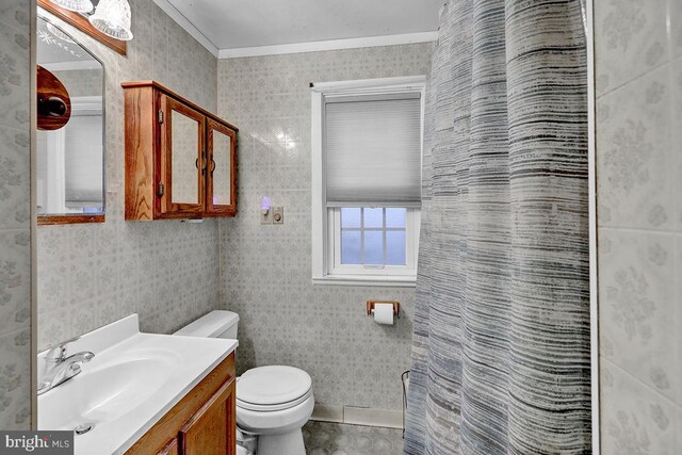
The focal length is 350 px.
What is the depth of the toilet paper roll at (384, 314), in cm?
211.9
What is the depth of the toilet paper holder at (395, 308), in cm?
218.9
